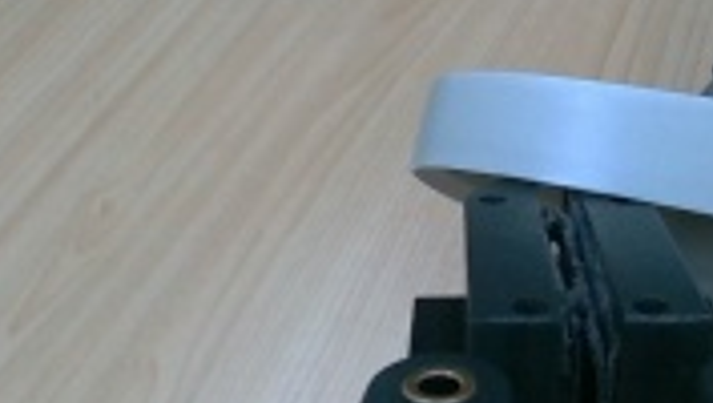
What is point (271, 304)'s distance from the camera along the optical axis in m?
0.32

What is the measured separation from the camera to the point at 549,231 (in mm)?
103

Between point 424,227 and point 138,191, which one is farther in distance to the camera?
point 138,191

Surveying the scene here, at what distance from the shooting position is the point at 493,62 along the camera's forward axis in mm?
376

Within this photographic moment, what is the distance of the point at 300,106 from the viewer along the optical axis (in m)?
0.39

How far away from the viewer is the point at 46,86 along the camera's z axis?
43.9 centimetres

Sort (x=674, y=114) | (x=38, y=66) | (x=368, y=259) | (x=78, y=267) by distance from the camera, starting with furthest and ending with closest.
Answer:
(x=38, y=66), (x=78, y=267), (x=368, y=259), (x=674, y=114)

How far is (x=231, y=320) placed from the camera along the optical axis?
31.5 centimetres

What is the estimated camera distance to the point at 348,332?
299 millimetres

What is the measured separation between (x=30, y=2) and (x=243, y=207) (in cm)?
21.8

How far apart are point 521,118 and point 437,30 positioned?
291 mm

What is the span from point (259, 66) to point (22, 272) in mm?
134

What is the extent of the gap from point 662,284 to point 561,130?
34mm

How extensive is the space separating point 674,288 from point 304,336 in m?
0.23

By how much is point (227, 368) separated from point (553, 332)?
234mm

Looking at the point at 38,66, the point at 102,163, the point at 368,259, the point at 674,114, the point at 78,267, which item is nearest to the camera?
the point at 674,114

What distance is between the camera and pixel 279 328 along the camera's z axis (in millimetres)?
307

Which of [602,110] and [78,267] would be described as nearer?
[602,110]

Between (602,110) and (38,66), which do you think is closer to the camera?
(602,110)

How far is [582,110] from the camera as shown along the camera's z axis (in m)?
0.11

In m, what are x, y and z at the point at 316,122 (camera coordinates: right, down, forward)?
(-0.015, -0.032, 0.376)

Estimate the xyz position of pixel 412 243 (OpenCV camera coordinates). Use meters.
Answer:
(0.021, 0.015, 0.318)

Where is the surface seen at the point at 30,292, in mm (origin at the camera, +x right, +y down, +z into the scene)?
(-121, 35, 349)
